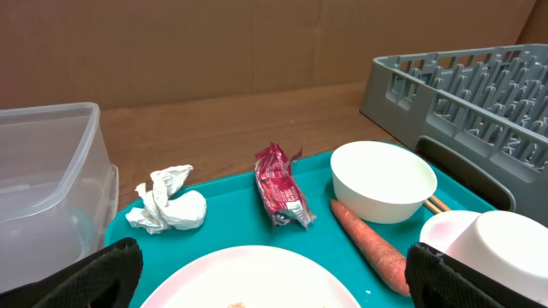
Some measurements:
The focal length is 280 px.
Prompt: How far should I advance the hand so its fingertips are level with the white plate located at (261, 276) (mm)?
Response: approx. 105 millimetres

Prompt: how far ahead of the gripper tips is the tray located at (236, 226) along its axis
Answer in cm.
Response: approx. 17.3 centimetres

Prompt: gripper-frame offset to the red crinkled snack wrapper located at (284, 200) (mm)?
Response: right: 12 millimetres, down: 123 millimetres and forward: 203 millimetres

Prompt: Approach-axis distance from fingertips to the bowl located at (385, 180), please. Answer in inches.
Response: approx. 9.0 inches

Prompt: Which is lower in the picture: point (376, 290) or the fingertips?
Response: point (376, 290)

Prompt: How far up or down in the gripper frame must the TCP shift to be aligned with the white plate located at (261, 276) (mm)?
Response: down: 137 millimetres

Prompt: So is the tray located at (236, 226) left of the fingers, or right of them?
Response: left

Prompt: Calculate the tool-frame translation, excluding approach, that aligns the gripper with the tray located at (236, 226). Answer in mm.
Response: left: 42 millimetres and down: 137 millimetres

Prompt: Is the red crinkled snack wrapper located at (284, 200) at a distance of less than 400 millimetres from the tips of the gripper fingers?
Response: yes

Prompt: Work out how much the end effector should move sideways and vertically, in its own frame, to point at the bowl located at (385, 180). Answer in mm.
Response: right: 140 millimetres and down: 111 millimetres

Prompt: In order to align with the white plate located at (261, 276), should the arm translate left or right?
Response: left

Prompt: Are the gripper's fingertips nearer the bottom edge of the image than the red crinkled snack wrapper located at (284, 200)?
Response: yes

